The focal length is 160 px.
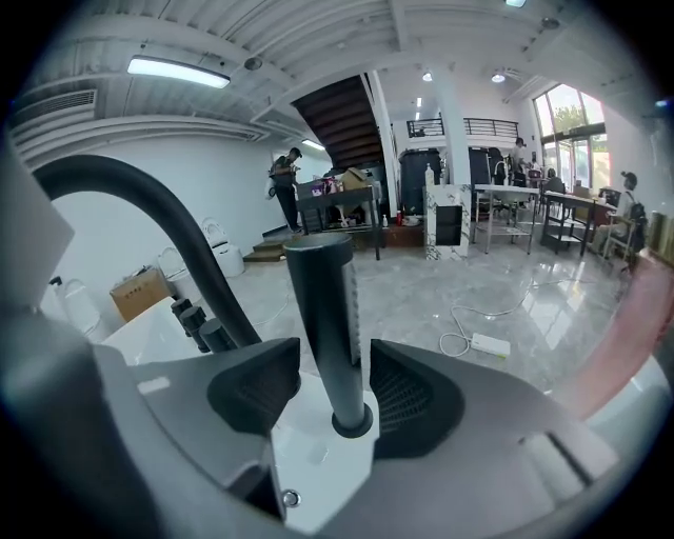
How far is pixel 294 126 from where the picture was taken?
3013 mm

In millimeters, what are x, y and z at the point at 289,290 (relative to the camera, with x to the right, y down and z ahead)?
(-510, 281, 1634)

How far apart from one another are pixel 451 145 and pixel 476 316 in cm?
185.6

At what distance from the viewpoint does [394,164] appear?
2.290 meters

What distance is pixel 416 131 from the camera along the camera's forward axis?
18.075 feet

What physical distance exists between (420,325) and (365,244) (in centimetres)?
161.0

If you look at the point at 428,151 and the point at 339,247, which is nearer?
the point at 339,247

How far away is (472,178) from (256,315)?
9.932 feet

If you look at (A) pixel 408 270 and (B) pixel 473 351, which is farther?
(A) pixel 408 270

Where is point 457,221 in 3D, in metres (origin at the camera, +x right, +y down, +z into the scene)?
(1.238, -0.432, 1.387)

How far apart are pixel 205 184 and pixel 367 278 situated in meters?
3.053

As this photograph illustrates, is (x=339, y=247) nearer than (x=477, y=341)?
Yes

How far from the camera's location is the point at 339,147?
3.236 m

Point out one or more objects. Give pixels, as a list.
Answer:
- curved spout [159,210]

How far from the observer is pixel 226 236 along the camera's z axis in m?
2.444

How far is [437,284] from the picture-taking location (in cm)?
124.6

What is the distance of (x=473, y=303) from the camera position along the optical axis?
943mm

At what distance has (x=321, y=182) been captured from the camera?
2256mm
